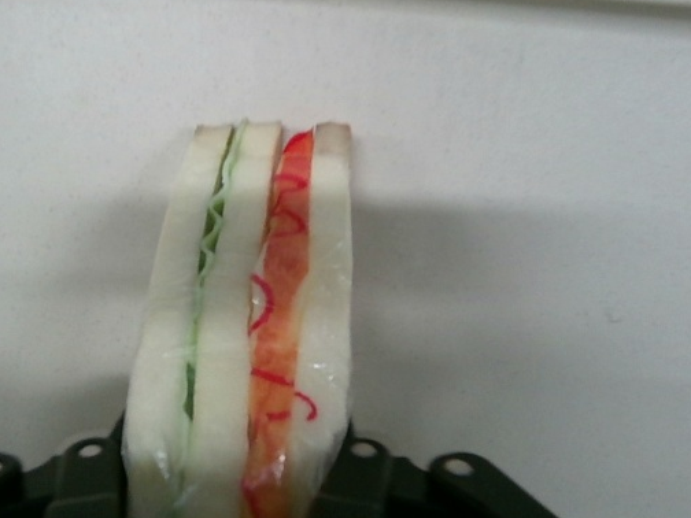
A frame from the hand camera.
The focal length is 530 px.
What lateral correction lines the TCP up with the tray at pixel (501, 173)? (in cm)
right 8.6
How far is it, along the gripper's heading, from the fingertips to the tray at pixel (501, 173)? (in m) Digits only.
0.028
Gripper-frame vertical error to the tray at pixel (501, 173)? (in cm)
up 6.9
